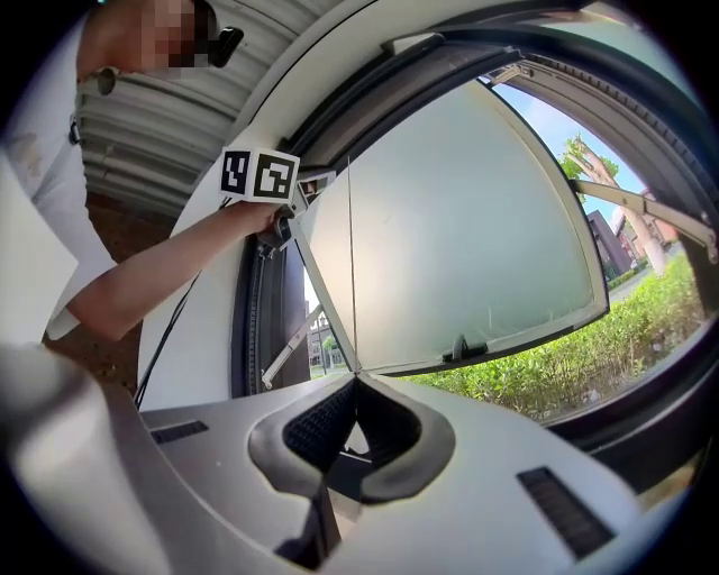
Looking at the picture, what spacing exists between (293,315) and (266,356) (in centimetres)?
18.4

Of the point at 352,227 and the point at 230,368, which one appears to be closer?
the point at 230,368

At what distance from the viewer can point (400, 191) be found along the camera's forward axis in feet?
1.434

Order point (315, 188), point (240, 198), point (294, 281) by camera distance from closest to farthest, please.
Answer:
point (240, 198), point (315, 188), point (294, 281)

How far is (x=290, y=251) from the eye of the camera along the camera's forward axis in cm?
64.3

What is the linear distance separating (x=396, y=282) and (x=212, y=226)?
44.1 cm

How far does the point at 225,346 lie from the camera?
1.285 ft

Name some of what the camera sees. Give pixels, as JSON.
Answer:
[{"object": "glass casement", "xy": [473, 224]}, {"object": "cord", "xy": [352, 270]}]

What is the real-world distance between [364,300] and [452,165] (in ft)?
1.546

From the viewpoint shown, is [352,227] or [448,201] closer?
[448,201]

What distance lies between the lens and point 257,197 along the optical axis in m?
0.169

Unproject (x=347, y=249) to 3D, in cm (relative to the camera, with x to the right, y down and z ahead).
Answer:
(-3.8, -13.7, 56.6)

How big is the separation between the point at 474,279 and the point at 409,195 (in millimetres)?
282

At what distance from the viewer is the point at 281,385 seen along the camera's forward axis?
43.0 centimetres

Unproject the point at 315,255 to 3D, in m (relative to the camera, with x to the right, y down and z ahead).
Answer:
(-0.174, -0.138, 0.656)

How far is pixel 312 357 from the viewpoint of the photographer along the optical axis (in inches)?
23.25

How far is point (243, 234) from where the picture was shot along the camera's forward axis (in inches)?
8.17

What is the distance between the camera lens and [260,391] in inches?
13.97
